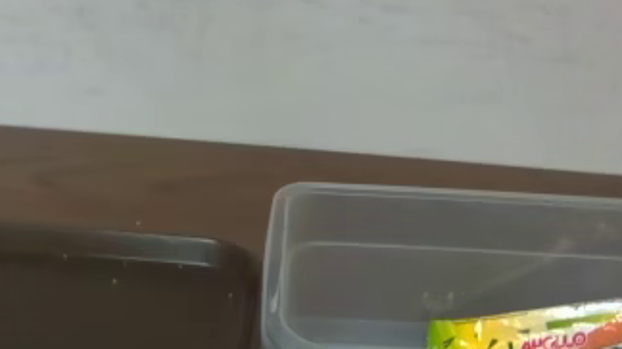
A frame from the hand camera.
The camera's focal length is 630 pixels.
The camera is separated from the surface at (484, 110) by 608 mm.
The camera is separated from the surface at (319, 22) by 580 mm.
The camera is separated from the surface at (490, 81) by 596 mm.
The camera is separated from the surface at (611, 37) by 577 mm.
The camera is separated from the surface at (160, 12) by 580 mm.
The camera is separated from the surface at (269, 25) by 582 mm.
